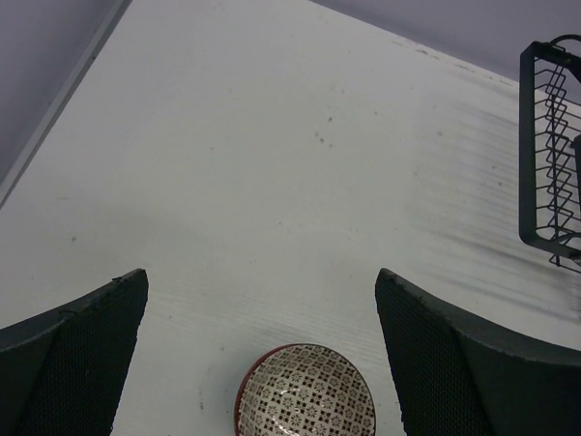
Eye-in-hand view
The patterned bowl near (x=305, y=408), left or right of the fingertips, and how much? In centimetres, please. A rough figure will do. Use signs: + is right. +3
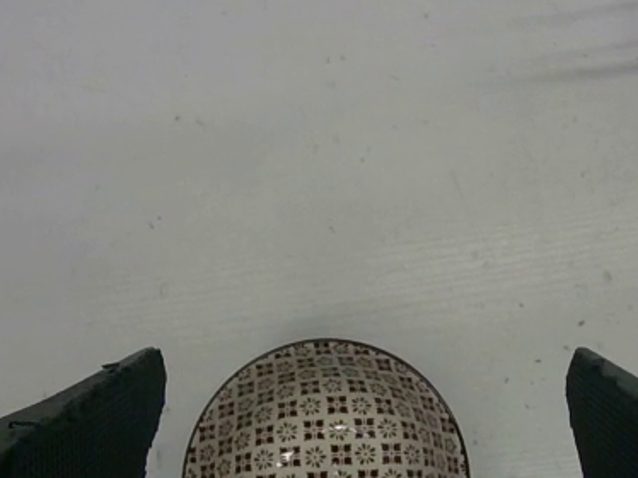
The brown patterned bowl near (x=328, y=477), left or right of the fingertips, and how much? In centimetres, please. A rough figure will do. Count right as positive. -2
